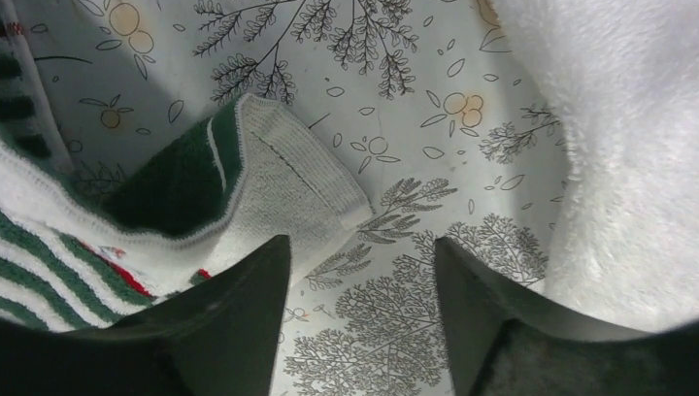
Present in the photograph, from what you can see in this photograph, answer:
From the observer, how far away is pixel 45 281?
19.6 cm

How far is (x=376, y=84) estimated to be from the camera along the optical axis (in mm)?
173

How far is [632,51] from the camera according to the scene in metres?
0.096

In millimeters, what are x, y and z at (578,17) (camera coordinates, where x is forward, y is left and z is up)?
(100, -56, 44)

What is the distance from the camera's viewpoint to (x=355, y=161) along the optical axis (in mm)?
186

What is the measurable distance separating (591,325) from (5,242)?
0.741 ft

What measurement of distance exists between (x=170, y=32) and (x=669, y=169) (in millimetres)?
175

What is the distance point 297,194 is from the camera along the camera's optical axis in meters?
0.193

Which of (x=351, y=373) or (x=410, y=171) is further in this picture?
(x=351, y=373)

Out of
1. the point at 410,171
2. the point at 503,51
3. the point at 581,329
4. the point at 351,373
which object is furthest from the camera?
the point at 351,373

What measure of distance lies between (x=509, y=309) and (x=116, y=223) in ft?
0.358

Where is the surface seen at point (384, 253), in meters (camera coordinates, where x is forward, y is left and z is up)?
(0.203, -0.017, -0.027)

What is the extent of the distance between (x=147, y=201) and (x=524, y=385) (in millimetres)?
159

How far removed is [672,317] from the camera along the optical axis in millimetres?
133

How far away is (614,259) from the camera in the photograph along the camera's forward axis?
122 mm

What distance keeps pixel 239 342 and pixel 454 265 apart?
0.191 ft

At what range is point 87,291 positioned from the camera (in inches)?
7.75

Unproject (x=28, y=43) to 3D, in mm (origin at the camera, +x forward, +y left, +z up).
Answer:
(174, 131, 63)

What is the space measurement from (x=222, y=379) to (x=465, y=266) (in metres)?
0.063

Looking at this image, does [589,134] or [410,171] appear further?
[410,171]

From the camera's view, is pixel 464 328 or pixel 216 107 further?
pixel 216 107

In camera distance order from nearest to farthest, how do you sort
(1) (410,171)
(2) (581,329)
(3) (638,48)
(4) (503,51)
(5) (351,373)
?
(2) (581,329) < (3) (638,48) < (4) (503,51) < (1) (410,171) < (5) (351,373)

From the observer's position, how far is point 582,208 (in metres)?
0.114
